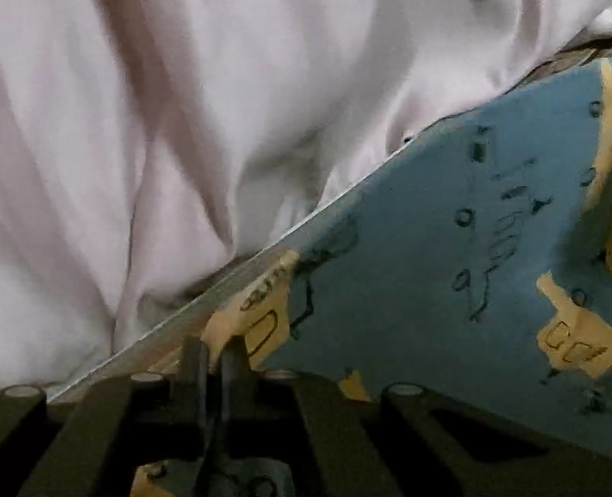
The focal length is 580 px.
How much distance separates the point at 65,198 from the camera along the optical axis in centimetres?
28.8

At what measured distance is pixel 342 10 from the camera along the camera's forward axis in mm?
278

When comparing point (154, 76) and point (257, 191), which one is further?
point (257, 191)

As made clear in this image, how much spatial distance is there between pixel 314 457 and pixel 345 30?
25.3 centimetres

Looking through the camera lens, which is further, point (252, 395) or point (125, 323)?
point (125, 323)

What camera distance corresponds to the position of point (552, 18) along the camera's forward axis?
0.428 meters

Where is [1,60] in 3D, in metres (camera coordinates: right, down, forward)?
(-0.143, -0.089, 0.235)

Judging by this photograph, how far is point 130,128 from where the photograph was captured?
28.7 cm

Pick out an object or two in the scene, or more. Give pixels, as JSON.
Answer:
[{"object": "blue patterned pants", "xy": [476, 231]}]

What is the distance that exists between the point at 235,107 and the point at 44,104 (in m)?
0.097

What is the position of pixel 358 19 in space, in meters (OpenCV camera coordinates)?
(0.031, -0.120, 0.288)

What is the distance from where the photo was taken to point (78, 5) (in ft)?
0.804

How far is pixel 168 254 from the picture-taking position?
31.3 cm

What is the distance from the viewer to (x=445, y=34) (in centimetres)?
41.3

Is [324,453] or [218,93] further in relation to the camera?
[218,93]

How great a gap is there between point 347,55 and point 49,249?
19.3 centimetres

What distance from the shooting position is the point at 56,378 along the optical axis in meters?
0.316

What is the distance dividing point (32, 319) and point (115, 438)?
24.5 centimetres
